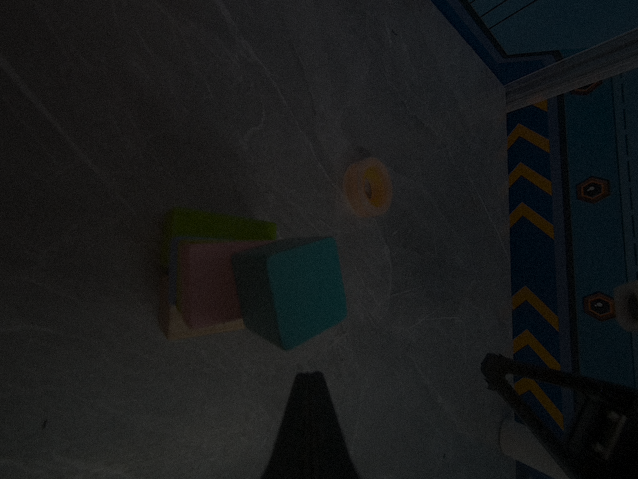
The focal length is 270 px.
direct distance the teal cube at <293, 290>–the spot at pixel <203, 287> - 36mm
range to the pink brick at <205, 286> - 99mm
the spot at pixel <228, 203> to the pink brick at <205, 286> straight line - 94mm
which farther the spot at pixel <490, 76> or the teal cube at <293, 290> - The spot at pixel <490, 76>
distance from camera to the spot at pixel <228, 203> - 182mm
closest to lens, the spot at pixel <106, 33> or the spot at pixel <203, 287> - The spot at pixel <203, 287>
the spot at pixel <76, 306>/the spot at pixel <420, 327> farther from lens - The spot at pixel <420, 327>
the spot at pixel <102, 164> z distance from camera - 139mm
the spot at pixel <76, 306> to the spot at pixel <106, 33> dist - 139mm
